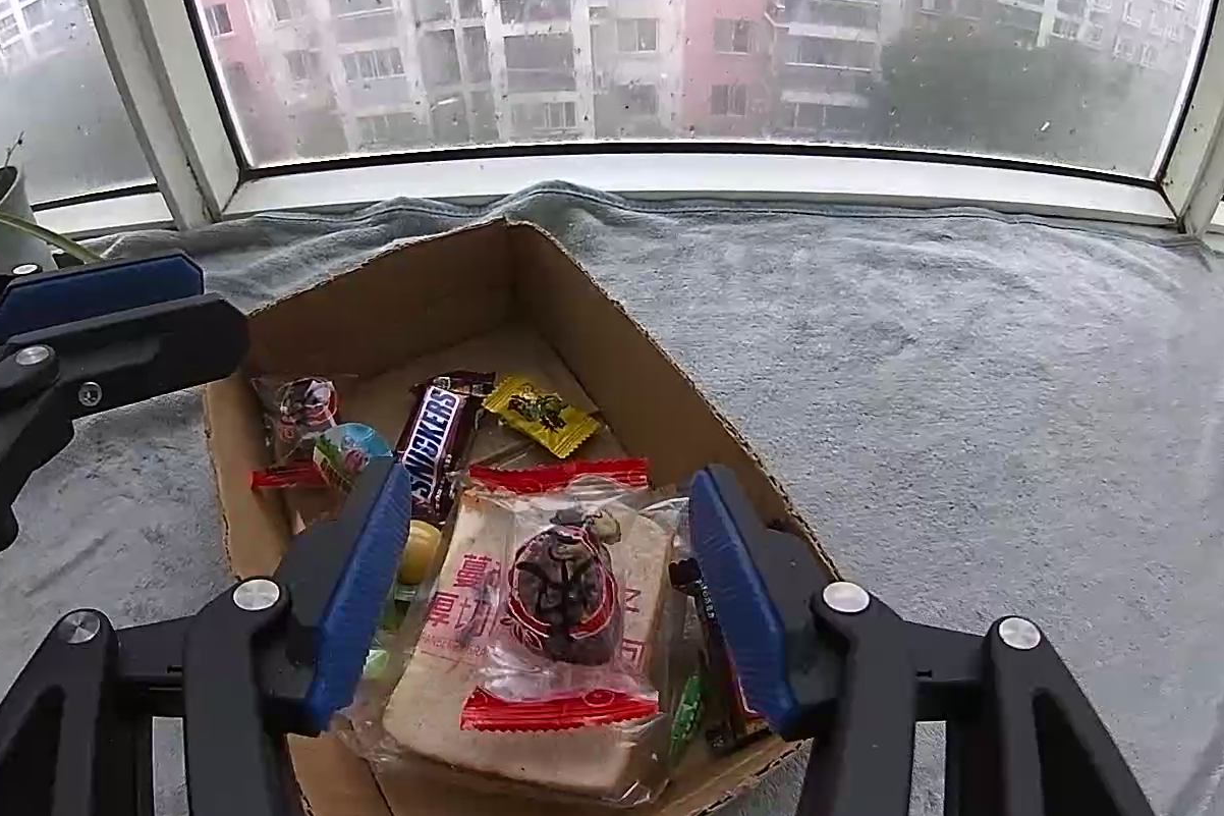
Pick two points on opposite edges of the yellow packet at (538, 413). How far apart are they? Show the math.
Real span ~ 4.6 cm
Edge pixels: (496, 386), (582, 442)
Span in the image = sqrt((582 - 496)**2 + (442 - 386)**2) = 103 px
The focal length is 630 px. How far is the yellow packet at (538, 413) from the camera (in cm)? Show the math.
Depth = focal length * real span / span in the image = 630 * 4.6 / 103 = 28.1 cm
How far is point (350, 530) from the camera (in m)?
0.094
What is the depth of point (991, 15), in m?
0.317
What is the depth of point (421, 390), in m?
0.282
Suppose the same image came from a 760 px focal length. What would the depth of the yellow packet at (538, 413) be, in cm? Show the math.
Depth = focal length * real span / span in the image = 760 * 4.6 / 103 = 33.9 cm
